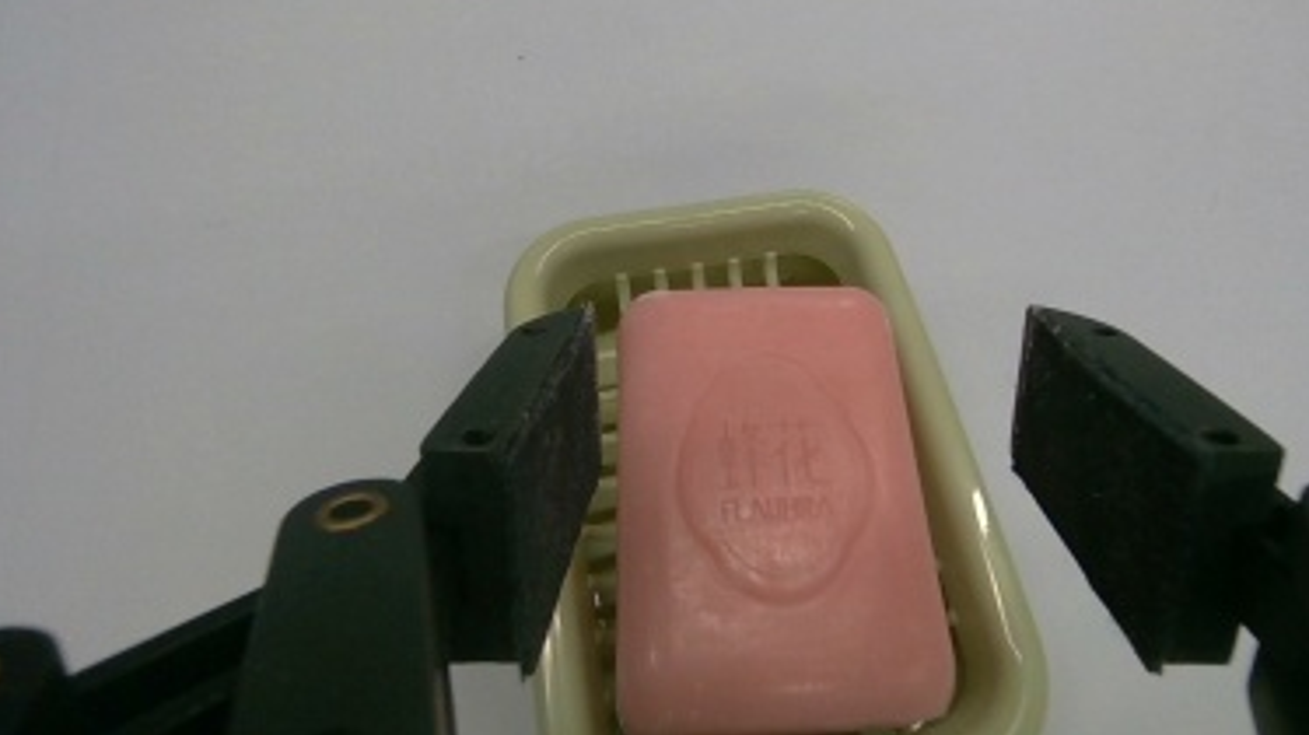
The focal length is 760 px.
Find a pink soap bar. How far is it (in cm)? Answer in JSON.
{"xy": [782, 607], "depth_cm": 10.7}
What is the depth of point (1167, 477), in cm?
6.9
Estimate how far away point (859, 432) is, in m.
0.122
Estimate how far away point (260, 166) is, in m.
0.210
